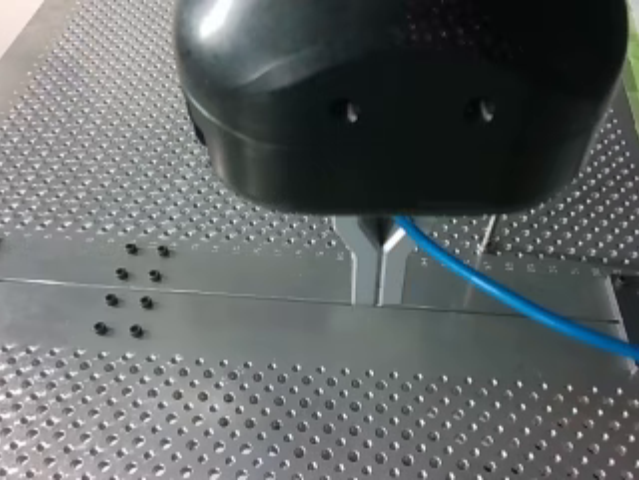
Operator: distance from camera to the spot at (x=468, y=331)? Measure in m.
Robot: 0.519 meters
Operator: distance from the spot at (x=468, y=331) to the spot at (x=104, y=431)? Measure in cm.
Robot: 30.3 centimeters
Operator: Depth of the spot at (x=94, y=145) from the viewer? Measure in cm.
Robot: 68.4 centimeters
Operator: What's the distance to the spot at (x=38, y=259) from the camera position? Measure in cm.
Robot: 57.1 centimeters
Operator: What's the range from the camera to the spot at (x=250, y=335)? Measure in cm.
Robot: 51.6 centimeters
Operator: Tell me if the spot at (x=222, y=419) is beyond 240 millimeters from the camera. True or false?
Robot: True
